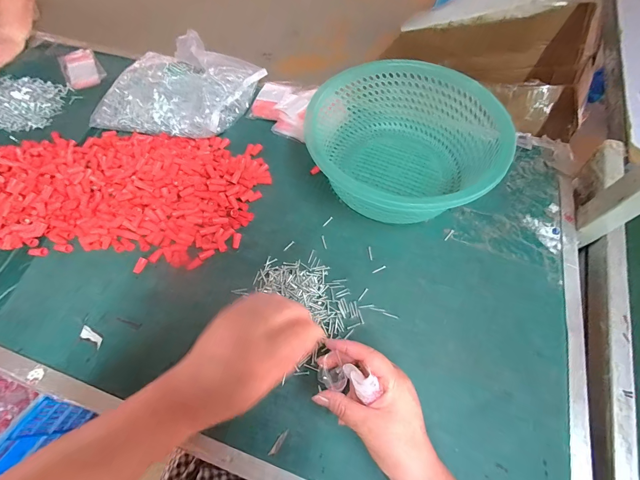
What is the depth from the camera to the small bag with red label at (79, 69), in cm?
63.5
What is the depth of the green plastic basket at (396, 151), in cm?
46.2
